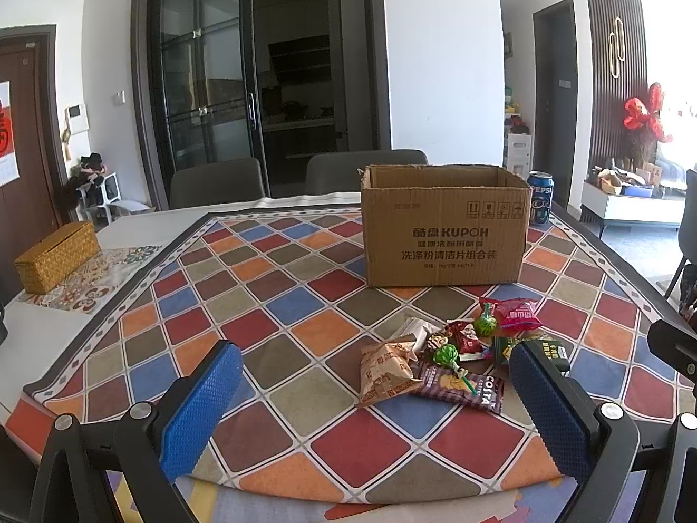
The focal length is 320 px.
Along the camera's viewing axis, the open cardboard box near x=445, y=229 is 42 cm out.
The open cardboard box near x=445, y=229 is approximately 23 cm in width.
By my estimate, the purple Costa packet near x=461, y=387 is 29 cm from the camera.
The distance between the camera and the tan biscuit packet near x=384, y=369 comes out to 29 cm.
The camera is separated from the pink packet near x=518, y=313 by 36 cm.
